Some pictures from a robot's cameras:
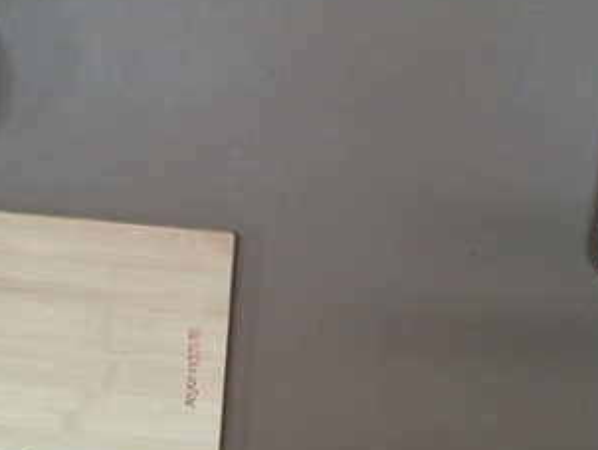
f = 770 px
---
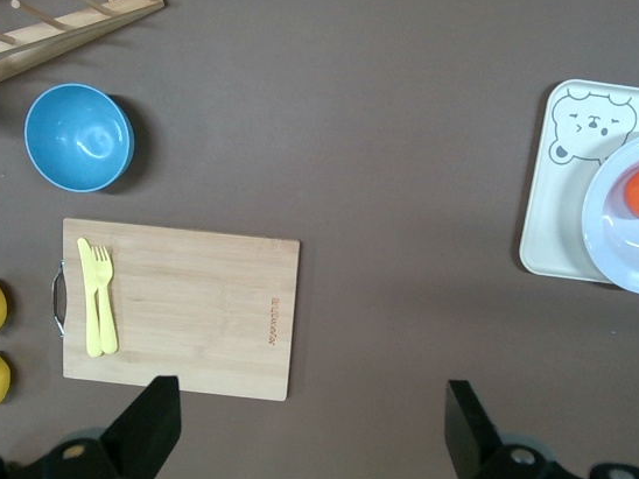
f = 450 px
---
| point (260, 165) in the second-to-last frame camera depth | 25.1 inches. |
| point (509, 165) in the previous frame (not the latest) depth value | 24.9 inches. |
